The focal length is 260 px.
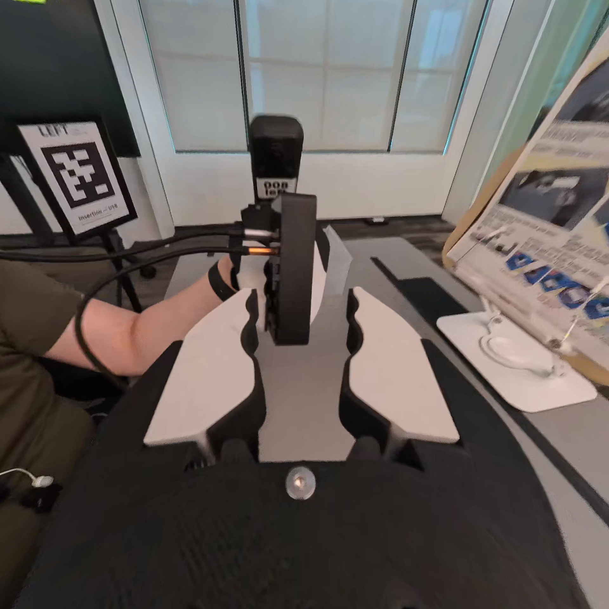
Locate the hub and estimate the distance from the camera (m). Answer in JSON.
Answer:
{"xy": [293, 270], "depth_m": 0.176}

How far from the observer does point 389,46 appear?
237.8cm

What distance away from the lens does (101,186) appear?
786 mm

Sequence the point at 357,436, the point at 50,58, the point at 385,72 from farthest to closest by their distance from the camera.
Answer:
the point at 385,72 > the point at 50,58 > the point at 357,436

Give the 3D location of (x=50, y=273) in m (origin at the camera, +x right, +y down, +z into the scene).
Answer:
(-2.077, -0.250, 2.090)

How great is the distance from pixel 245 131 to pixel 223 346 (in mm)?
3012

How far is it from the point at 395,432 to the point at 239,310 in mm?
73

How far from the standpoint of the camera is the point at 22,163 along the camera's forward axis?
4.845ft

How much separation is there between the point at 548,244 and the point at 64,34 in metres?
1.653

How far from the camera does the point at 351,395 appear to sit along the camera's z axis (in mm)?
72

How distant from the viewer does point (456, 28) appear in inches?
94.53

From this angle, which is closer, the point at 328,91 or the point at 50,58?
the point at 50,58

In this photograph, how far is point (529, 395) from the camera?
0.412 meters

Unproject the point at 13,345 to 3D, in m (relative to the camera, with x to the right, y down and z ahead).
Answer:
(-0.375, 0.053, 0.330)

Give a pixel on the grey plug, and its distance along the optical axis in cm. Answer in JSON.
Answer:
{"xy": [258, 233], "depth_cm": 19.3}

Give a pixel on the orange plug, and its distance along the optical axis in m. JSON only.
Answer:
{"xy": [261, 251], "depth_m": 0.197}

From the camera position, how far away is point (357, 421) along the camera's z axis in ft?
0.231

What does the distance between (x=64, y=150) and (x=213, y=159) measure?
2.147 metres

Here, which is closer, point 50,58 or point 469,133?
point 50,58

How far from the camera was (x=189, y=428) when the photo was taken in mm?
64
